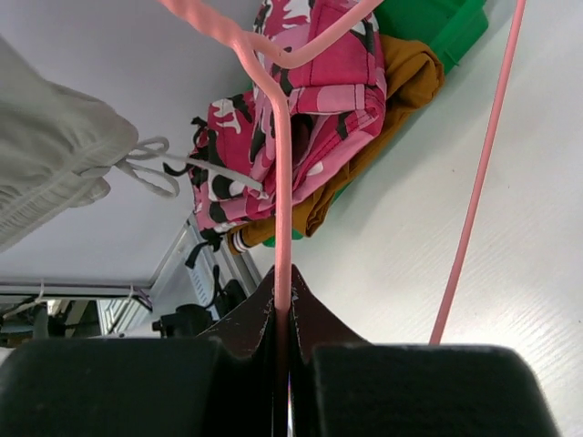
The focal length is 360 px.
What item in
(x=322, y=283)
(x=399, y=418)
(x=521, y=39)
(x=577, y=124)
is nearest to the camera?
(x=399, y=418)

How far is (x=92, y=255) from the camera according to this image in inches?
27.92

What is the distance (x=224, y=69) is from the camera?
567mm

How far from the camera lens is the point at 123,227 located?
0.697m

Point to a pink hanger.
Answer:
(281, 181)

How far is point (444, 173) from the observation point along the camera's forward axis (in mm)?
382

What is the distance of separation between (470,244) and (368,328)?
15.1cm

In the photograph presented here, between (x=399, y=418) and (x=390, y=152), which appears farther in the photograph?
(x=390, y=152)

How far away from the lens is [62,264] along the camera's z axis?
0.691 m

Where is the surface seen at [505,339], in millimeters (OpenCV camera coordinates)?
(193, 106, 319)

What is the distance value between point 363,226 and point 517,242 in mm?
171

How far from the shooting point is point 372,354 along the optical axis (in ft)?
0.110

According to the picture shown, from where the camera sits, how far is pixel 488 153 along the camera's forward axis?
348mm

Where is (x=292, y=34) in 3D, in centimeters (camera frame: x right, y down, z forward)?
(0.1, -18.7, 35.4)

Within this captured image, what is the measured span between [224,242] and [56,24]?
39.6 cm

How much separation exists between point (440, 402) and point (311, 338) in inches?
1.95

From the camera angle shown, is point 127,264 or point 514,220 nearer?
point 514,220

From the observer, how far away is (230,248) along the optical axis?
47.6 cm
